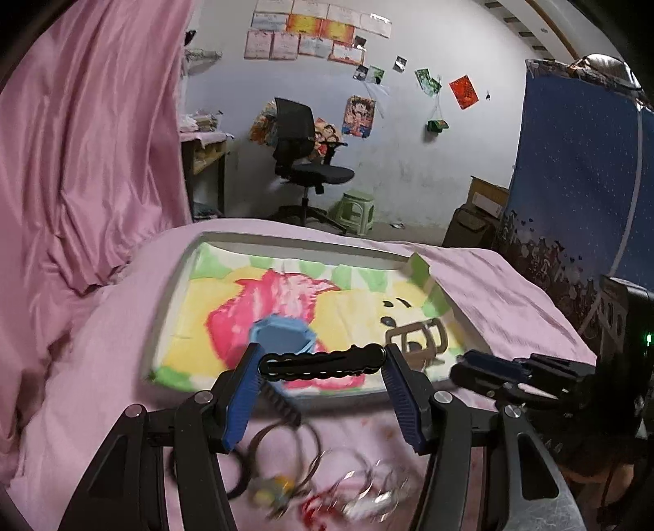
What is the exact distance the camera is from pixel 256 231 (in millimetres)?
456

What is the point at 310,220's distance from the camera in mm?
1885

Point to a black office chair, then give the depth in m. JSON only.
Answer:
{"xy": [303, 168], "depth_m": 1.479}

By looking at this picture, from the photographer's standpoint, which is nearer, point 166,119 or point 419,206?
point 166,119

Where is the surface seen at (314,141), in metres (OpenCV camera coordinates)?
(-0.062, -1.026, 1.609)

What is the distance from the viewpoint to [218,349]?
0.685ft

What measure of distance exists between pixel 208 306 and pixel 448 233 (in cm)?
161.1

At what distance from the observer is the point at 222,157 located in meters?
1.582

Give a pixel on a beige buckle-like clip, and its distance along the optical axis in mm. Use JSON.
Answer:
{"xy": [417, 341], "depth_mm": 280}

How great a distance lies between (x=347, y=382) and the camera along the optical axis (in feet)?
0.652

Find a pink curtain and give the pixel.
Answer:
(82,163)

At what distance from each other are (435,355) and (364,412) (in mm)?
80

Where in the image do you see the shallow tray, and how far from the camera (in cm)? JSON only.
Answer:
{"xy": [172, 294], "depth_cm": 21.6}

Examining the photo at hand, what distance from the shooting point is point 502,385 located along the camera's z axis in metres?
0.134

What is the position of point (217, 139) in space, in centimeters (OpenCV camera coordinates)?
(-49.2, -67.6, 95.9)

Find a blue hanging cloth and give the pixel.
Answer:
[572, 163]

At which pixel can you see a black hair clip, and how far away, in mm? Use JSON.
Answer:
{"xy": [323, 362], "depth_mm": 105}

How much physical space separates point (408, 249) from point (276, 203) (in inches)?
63.71

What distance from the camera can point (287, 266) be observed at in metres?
0.351

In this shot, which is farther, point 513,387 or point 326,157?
point 326,157

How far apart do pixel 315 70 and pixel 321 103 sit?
295mm

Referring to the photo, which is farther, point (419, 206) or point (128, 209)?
point (419, 206)

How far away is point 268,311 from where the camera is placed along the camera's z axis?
0.266 meters
